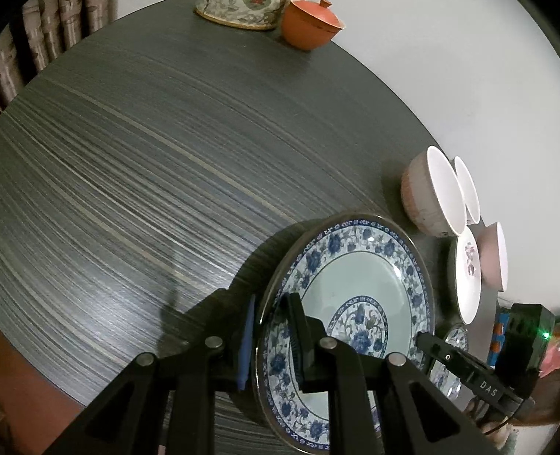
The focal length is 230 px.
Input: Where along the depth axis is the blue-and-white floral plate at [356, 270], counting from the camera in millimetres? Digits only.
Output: 166
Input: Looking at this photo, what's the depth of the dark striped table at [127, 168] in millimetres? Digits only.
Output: 126
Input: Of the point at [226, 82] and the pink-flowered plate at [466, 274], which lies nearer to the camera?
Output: point at [226, 82]
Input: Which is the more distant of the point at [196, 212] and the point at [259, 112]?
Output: point at [259, 112]
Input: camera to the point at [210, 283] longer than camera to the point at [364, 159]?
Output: no
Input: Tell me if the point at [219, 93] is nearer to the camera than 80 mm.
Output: no
